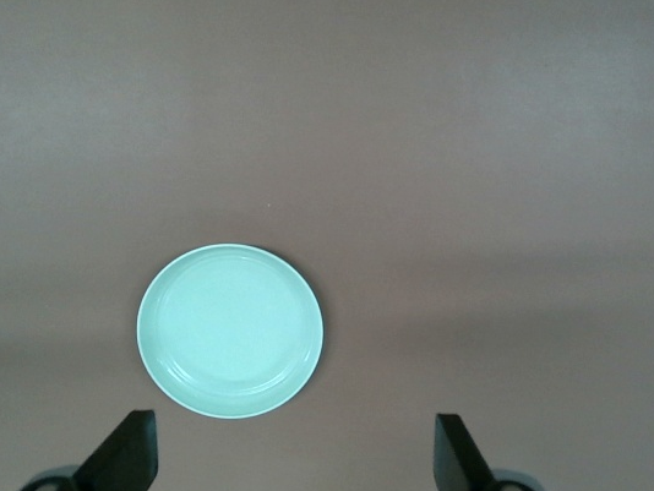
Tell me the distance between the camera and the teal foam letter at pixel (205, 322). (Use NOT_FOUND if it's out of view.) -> NOT_FOUND
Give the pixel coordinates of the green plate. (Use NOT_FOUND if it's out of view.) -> (230, 328)
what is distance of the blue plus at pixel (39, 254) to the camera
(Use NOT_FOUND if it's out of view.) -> NOT_FOUND
